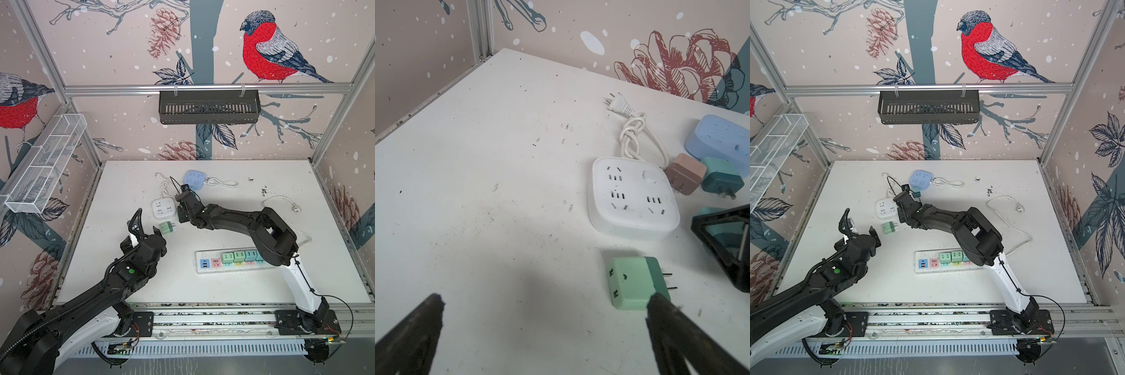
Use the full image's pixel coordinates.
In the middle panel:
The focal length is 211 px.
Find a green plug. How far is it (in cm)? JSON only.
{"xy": [631, 282], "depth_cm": 19.0}
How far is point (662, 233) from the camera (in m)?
0.228
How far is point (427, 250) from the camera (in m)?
0.217
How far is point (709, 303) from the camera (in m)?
0.210
